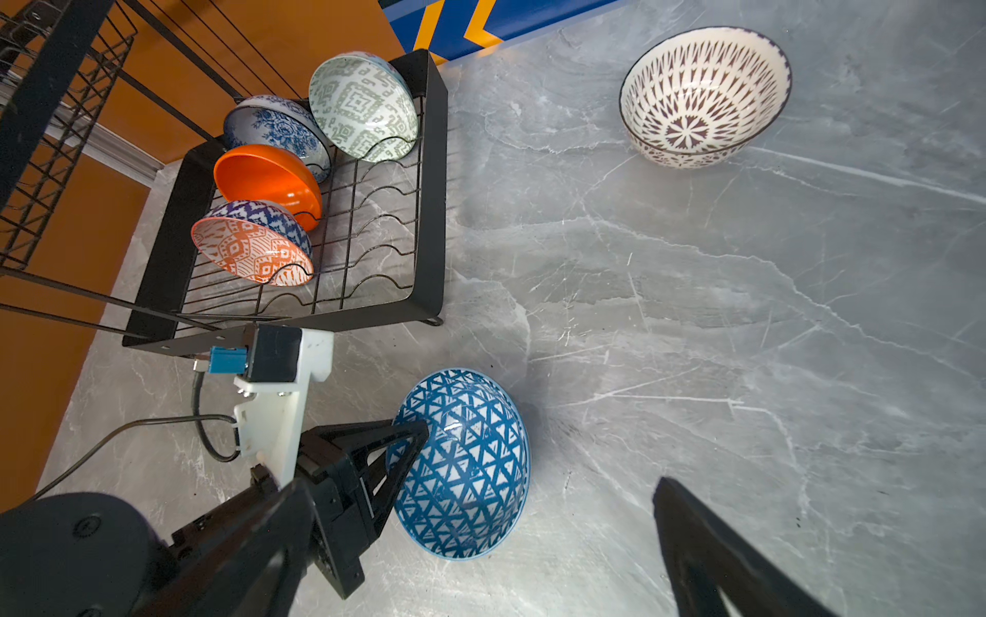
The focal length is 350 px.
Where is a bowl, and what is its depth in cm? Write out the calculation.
Location: (706, 88)
Endpoints: (662, 41), (745, 143)
Apparent size = sqrt((745 - 662)^2 + (143 - 41)^2) = 132 px
Real size ≈ 10.6 cm
Distance = focal length * real size / apparent size = 350 * 10.6 / 132 = 28.1 cm
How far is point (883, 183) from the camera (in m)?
0.253
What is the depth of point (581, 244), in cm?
32.3
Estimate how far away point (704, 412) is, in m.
0.250
